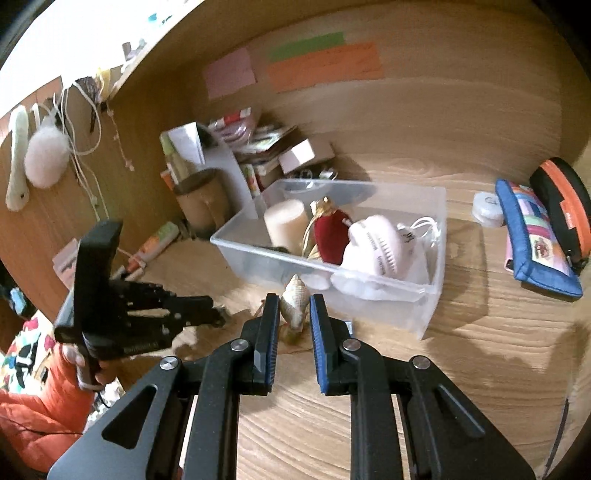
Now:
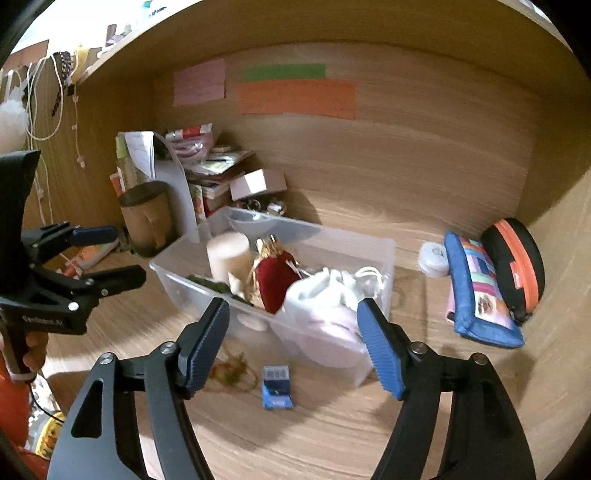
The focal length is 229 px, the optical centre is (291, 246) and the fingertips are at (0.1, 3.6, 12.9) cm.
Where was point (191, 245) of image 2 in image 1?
[250, 221]
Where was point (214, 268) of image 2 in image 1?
[273, 235]
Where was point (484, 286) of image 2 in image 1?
[538, 229]
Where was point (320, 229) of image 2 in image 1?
[372, 187]
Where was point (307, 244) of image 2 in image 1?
[363, 206]
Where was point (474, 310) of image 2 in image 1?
[531, 254]
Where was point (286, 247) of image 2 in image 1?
[341, 207]
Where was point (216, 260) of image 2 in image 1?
[274, 227]
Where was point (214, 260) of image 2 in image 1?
[272, 227]
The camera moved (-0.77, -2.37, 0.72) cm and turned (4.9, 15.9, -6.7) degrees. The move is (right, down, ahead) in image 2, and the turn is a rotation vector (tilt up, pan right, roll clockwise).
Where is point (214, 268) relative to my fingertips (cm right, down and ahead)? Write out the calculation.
In image 1: (273, 235)
Lens distortion: too large to triangulate
Depth by eye: about 26.5 cm
Right of the camera: about -9.3 cm
Down from the camera: about 2.8 cm
From the fingertips = (right, down, depth) - fingertips = (-9.3, 2.8, 26.5) - (0.1, 3.6, 12.9) = (-9.4, -0.8, 13.6) cm
Would the fingertips close on that exact spot? no
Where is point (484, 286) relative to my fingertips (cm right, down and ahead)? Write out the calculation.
In image 1: (538, 229)
Lens distortion: too large to triangulate
Depth by eye: about 20.7 cm
Right of the camera: about 24.2 cm
Down from the camera: about 5.1 cm
From the fingertips = (right, down, depth) - fingertips = (24.2, 5.1, 20.7) - (0.1, 3.6, 12.9) = (24.1, 1.5, 7.8) cm
Would the fingertips close on that exact spot? no
